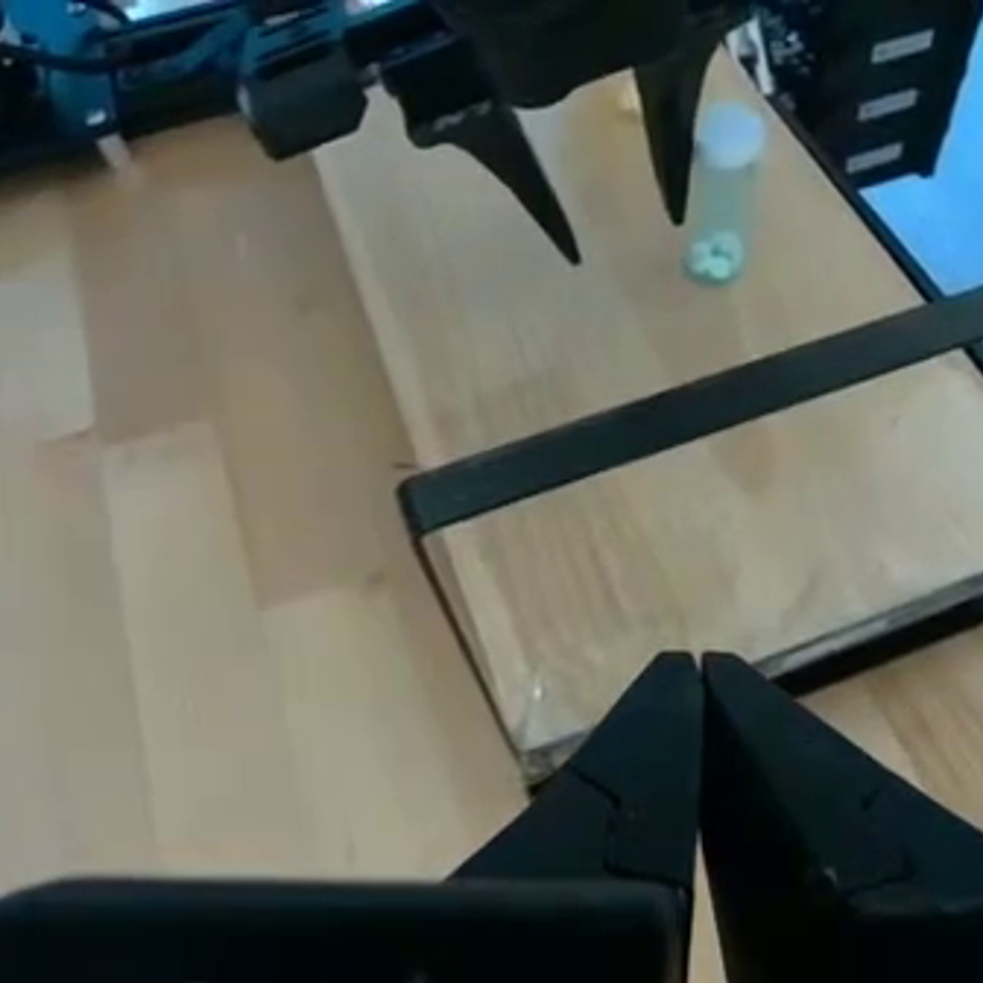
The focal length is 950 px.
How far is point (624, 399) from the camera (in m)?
0.337
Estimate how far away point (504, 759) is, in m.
0.315
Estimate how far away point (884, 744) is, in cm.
31.4
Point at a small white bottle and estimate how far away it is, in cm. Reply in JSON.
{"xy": [729, 141], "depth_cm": 32.0}
